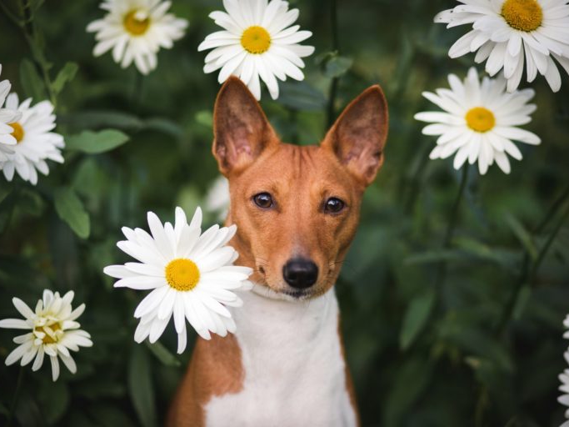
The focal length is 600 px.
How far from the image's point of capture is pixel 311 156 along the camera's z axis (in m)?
2.99

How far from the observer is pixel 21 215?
5.00m

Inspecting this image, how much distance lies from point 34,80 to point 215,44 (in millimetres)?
1162

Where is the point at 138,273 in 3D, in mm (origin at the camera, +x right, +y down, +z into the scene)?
(-619, 253, 2548)

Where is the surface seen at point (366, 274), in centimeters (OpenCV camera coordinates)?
(58, 43, 423)

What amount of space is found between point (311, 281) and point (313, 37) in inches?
133

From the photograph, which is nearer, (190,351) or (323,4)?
(190,351)

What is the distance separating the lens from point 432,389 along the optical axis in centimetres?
424

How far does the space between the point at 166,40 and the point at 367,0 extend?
2.88 metres

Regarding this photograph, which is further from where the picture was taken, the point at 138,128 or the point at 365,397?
the point at 365,397

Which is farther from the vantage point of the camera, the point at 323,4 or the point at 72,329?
the point at 323,4

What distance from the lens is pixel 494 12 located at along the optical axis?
9.48 ft

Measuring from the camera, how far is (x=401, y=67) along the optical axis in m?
4.24

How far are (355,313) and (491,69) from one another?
215 centimetres

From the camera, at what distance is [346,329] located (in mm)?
4367

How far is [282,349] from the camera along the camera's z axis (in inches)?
116

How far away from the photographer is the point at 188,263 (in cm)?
259

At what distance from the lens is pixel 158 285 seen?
8.39 feet

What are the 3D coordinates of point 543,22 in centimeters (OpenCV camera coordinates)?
(126, -93, 288)

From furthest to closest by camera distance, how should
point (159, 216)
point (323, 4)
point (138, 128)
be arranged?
point (323, 4), point (159, 216), point (138, 128)

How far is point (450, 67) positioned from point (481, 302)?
2.00 meters

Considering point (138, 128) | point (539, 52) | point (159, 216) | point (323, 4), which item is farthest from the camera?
point (323, 4)

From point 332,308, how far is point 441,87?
354 cm
